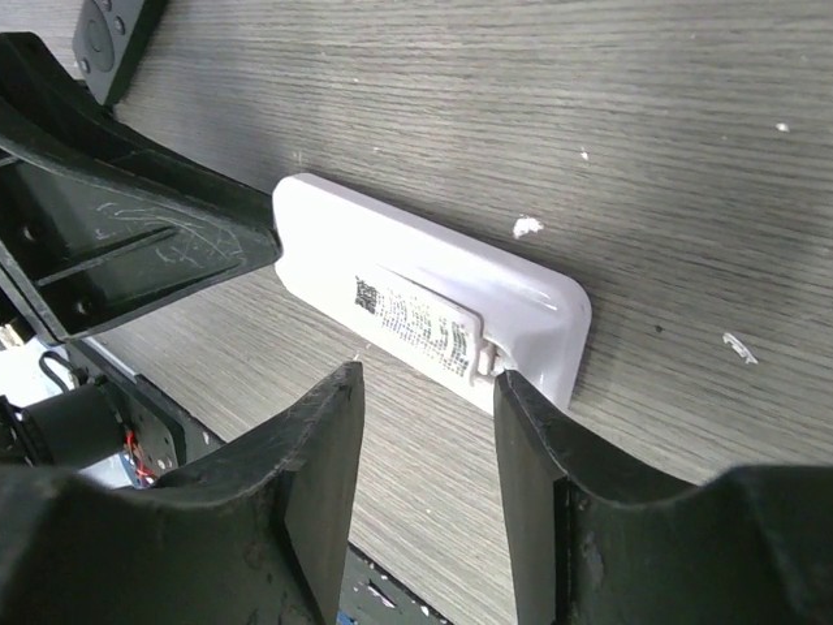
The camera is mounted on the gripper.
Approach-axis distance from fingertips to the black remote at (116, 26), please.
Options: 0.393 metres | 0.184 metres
0.184 metres
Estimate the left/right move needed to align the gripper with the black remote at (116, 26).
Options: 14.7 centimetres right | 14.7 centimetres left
14.7 centimetres left
